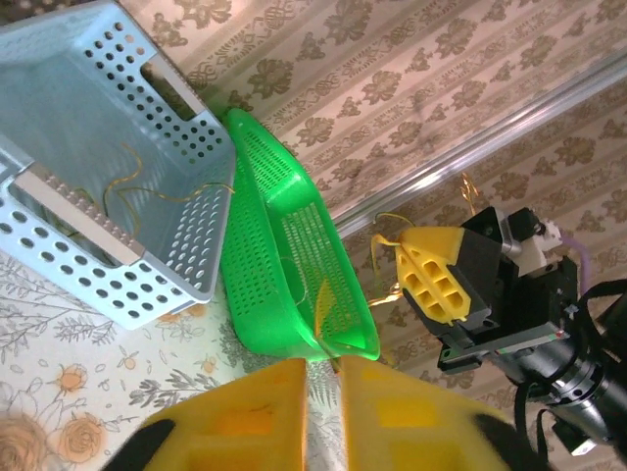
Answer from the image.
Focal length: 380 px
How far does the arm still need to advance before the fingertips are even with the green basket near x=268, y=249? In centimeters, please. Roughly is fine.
Close to 30 cm.
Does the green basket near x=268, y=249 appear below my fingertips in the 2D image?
No.
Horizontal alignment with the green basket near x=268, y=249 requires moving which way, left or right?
My answer: left.
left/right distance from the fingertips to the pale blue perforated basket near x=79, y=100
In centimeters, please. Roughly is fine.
For the pale blue perforated basket near x=79, y=100: 25 cm to the left.
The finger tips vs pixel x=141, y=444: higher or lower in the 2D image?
The finger tips are higher in the 2D image.
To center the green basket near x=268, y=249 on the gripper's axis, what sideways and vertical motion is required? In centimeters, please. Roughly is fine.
The alignment correction needed for the green basket near x=268, y=249 in gripper coordinates is 6 cm to the left and 12 cm down.
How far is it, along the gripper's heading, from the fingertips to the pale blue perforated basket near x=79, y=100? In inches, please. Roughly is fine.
Close to 14 in.
